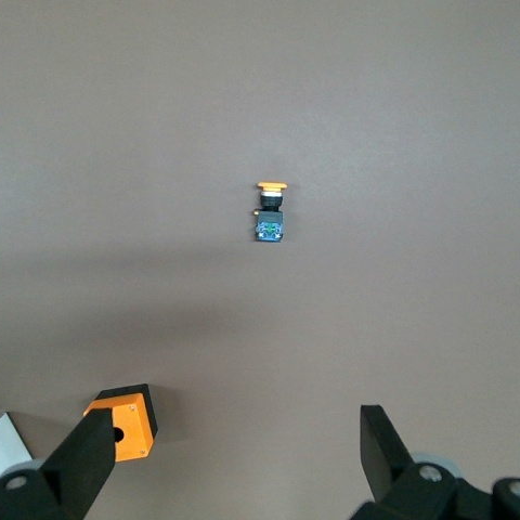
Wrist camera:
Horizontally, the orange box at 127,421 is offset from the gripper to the left.
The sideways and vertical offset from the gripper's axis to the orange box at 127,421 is 17 centimeters left and 20 centimeters down.
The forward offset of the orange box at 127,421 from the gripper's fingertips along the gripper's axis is 37 centimeters.
